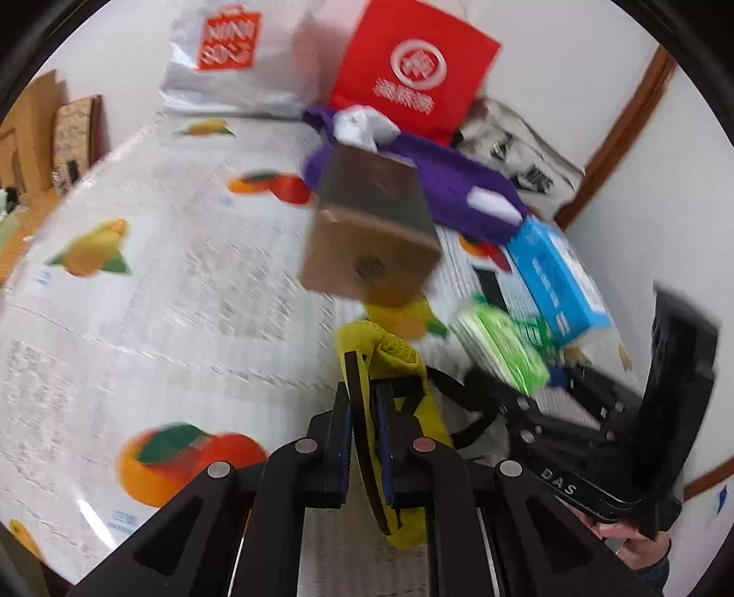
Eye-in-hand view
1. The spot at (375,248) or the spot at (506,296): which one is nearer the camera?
Comparing the spot at (375,248) with the spot at (506,296), the nearer to the camera is the spot at (375,248).
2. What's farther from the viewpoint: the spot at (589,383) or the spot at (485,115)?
Between the spot at (485,115) and the spot at (589,383), the one that lies farther from the camera is the spot at (485,115).
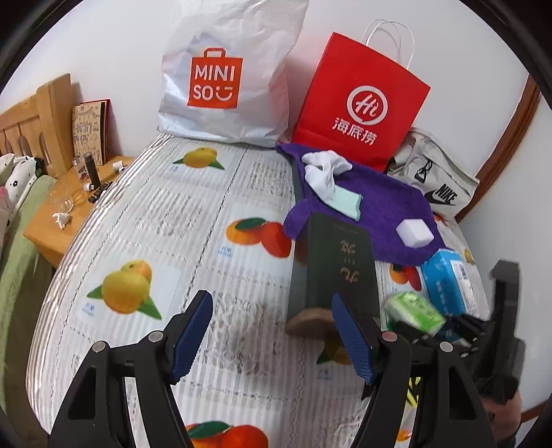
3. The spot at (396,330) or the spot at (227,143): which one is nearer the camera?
Comparing the spot at (396,330) with the spot at (227,143), the nearer to the camera is the spot at (396,330).
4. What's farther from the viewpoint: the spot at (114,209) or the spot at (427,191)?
Between the spot at (427,191) and the spot at (114,209), the one that lies farther from the camera is the spot at (427,191).
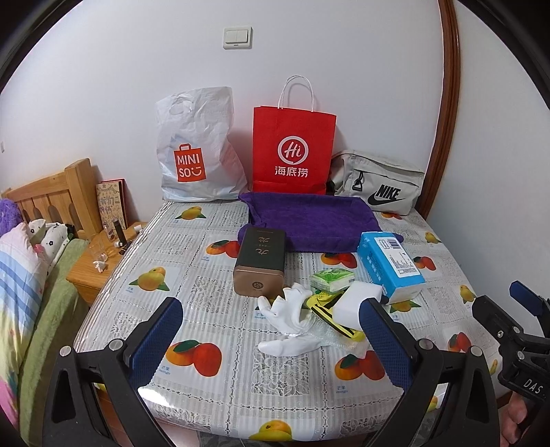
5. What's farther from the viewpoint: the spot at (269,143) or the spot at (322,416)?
Between the spot at (322,416) and the spot at (269,143), the one that lies farther from the camera is the spot at (269,143).
